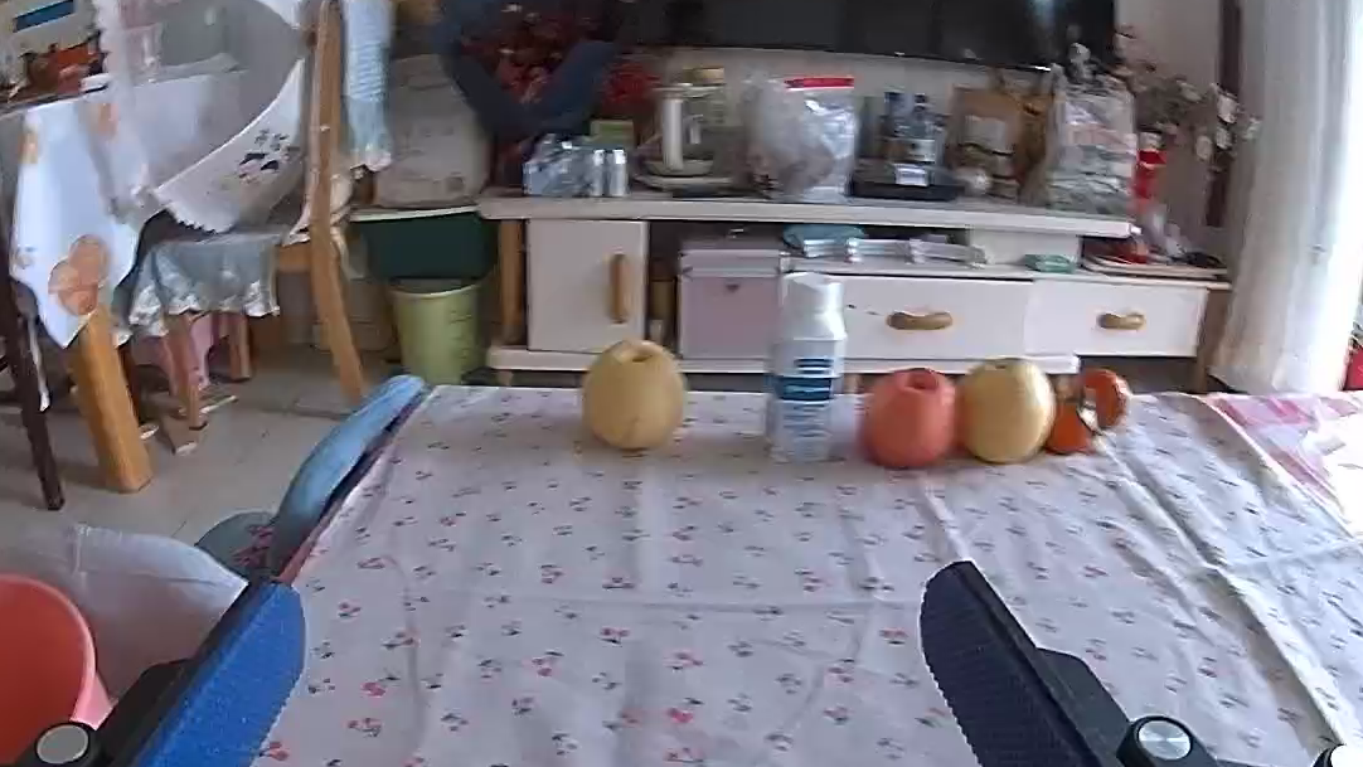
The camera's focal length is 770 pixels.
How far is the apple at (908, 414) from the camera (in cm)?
56.4
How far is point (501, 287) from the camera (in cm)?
173.0
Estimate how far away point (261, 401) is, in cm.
172.9
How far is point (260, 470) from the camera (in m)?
1.442
